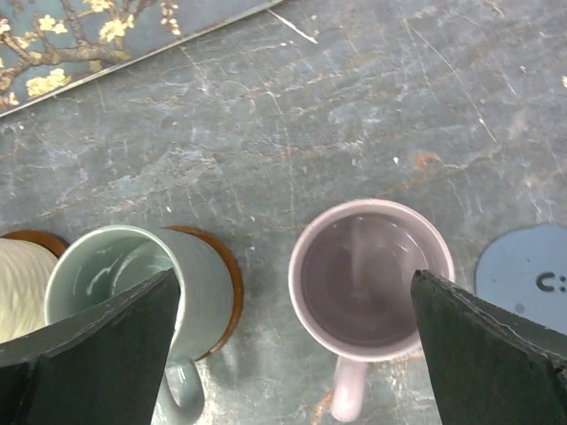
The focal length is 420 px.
Hey, how would you shift the mauve cup seen at column 369, row 242 so it ends up where the grey-green cup seen at column 118, row 254 is? Use the camera's left/right, up/down and forward/back.
18.3 centimetres left / 0.9 centimetres down / 1.2 centimetres back
Is the floral tray seen at column 13, row 50 more than 16 centimetres distant from the gripper fingertips along a straight line? Write 1 for yes and 0 for no.
1
Relative to the floral tray seen at column 13, row 50, tell me if the brown coaster seen at column 236, row 272 is right or left in the image.
right
Answer up or down. In the frame, which way is the floral tray seen at column 13, row 50 from the brown coaster seen at column 236, row 272?
up
